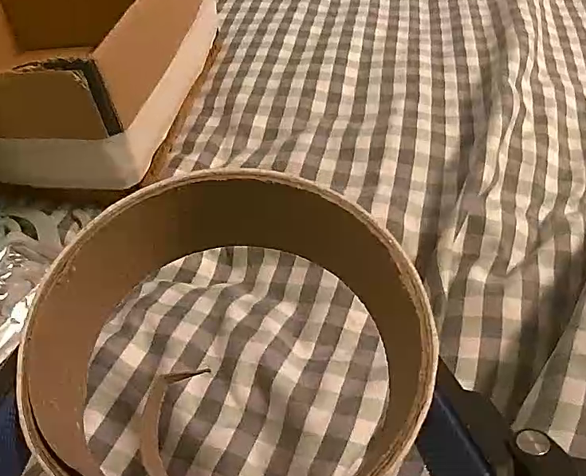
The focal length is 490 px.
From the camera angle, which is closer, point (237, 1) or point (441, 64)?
point (441, 64)

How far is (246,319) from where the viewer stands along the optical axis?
0.23 metres

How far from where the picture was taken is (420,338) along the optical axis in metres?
0.09

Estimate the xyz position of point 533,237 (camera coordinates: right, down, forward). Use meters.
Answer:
(0.129, 0.001, 0.241)

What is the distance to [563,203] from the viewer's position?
10.04 inches

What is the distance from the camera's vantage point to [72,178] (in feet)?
0.89

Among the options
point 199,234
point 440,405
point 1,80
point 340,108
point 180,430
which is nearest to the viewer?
point 440,405

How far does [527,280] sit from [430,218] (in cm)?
6.4

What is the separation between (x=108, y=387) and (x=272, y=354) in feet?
0.24

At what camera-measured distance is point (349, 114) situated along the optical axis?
0.32 metres

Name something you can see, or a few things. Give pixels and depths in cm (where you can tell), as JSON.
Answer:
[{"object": "cardboard tape-roll ring", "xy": [230, 357]}, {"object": "open cardboard box", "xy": [6, 94], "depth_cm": 21.8}, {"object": "grey checked bedspread", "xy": [509, 150], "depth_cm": 26.2}]

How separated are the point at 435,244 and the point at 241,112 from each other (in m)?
0.17

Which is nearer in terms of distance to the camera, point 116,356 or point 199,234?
point 199,234

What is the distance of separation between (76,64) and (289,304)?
0.512 ft

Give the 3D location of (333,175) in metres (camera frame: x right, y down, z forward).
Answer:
(0.024, -0.036, 0.286)

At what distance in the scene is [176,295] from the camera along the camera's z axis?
241mm

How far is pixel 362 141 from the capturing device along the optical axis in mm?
300

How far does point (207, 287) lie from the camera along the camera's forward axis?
24.9cm
